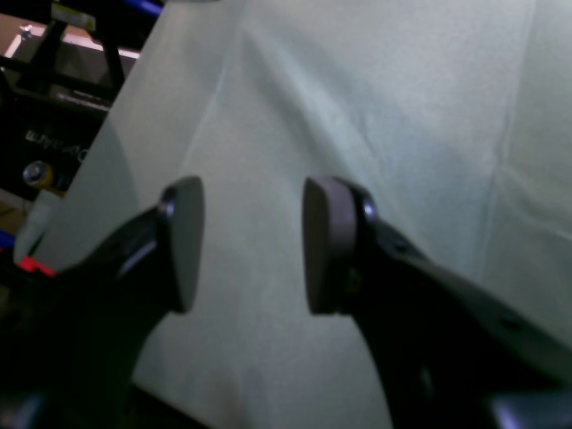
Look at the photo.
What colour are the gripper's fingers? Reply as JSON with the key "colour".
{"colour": "black"}
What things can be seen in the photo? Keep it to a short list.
Gripper fingers, a cloth-like covered surface, and clutter at the left
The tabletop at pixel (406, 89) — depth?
about 11.0 in
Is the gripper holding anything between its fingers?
No, nothing.
